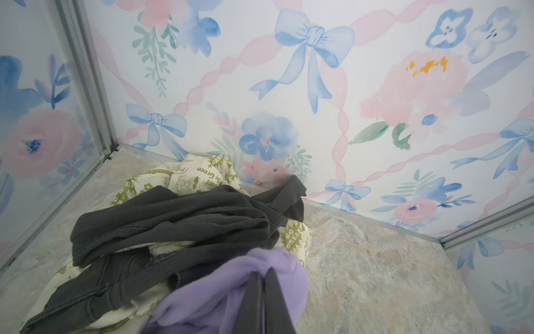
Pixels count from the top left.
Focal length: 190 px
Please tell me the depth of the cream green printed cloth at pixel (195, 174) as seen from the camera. 389 millimeters
